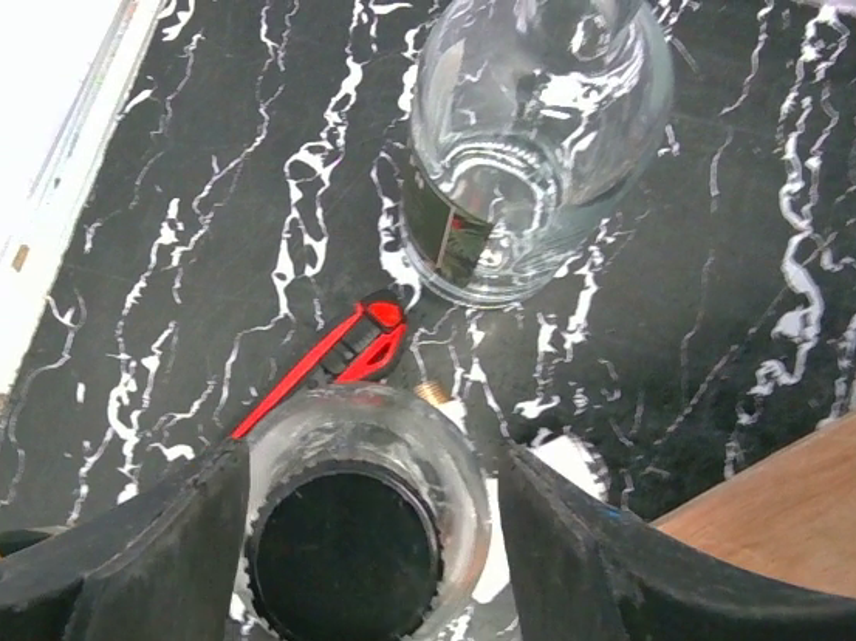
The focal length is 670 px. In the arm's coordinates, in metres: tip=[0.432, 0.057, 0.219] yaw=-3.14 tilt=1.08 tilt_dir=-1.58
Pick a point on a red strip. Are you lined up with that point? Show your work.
Red strip: pixel (333, 356)
Where the gripper would land if lowered vertically: (370, 457)
Gap right in the picture ≈ -0.017 m
Gap up in the picture ≈ 0.065 m
Picture right, in the arm's axes = (cos(yaw), sin(yaw)) = (cos(-3.14), sin(-3.14)) = (-1.000, -0.002)
Picture up, in the arm's axes = (-sin(yaw), cos(yaw)) = (0.002, -1.000)
Move = gap right · picture right + gap up · picture up = -0.017 · (-1.000, -0.002) + 0.065 · (0.002, -1.000) = (0.017, -0.065) m
New position = tip + move = (0.432, 0.057) + (0.017, -0.065) = (0.449, -0.008) m
Distance to move = √(0.017² + (-0.065)²) = 0.067 m
Lined up (within 0.02 m)? 0.067 ≥ 0.02, so no
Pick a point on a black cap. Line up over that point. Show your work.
Black cap: pixel (364, 534)
Where the gripper would land if lowered vertically: (370, 457)
Gap right in the picture ≈ -0.002 m
Gap up in the picture ≈ -0.016 m
Picture right, in the arm's axes = (cos(yaw), sin(yaw)) = (cos(-3.14), sin(-3.14)) = (-1.000, -0.002)
Picture up, in the arm's axes = (-sin(yaw), cos(yaw)) = (0.002, -1.000)
Move = gap right · picture right + gap up · picture up = -0.002 · (-1.000, -0.002) + (-0.016) · (0.002, -1.000) = (0.002, 0.016) m
New position = tip + move = (0.432, 0.057) + (0.002, 0.016) = (0.434, 0.073) m
Distance to move = √(0.002² + 0.016²) = 0.016 m
Lined up to begin with (within 0.02 m)? 0.016 < 0.02, so yes
